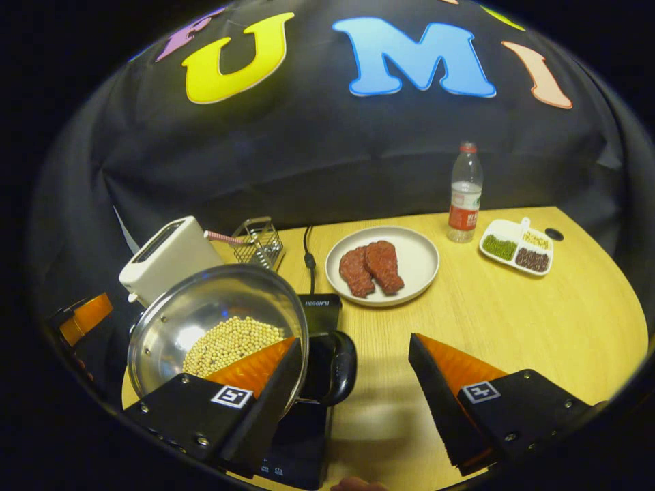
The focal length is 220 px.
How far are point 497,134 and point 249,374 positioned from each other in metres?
0.622

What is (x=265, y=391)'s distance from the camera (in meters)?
0.076

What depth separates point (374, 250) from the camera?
0.401m

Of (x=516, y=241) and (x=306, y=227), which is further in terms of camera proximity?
(x=306, y=227)

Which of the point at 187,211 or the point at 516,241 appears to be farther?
the point at 187,211

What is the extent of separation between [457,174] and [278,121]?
0.390m

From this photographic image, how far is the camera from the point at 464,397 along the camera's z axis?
0.053 meters

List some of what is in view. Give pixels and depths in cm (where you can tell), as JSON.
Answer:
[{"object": "black induction cooktop", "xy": [305, 425]}, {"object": "bottle", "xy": [464, 193], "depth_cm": 33.7}, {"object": "small divided dish", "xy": [516, 246], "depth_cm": 31.8}, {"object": "toaster", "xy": [168, 258], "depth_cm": 29.1}, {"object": "pot", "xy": [216, 328]}]

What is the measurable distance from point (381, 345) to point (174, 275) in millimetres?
349

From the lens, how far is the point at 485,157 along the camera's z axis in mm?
380

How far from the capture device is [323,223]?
1.897ft

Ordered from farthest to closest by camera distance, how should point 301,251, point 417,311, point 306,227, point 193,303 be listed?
point 306,227, point 301,251, point 417,311, point 193,303

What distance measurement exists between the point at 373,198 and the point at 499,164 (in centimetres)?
34.9

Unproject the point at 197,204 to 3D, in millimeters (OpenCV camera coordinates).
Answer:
(-364, -130, 523)

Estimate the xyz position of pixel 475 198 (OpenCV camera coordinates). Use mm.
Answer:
(274, -103, 332)

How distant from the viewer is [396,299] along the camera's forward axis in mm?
307

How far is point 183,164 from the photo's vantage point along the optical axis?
1.471ft

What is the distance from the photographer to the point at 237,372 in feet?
0.299
